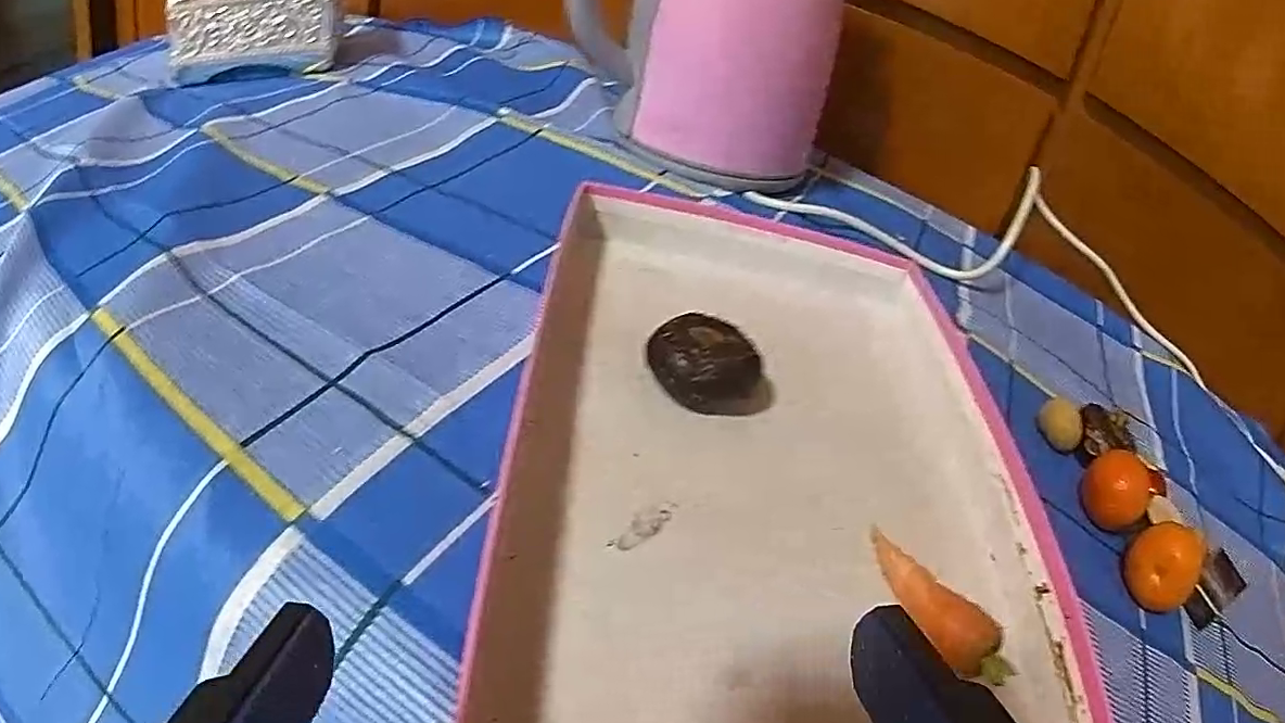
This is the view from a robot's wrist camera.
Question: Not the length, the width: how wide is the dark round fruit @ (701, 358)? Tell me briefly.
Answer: Maybe 1.7 inches.

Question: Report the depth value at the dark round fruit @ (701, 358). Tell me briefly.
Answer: Close to 9.4 inches.

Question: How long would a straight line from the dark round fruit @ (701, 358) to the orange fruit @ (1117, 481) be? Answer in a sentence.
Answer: That's roughly 8.4 inches.

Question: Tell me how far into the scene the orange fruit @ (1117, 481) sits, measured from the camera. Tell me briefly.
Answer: Roughly 9.4 inches.

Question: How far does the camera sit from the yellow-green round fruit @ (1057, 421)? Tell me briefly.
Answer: Approximately 11.2 inches.

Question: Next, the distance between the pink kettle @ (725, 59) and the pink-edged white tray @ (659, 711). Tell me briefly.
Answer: About 14.2 inches apart.

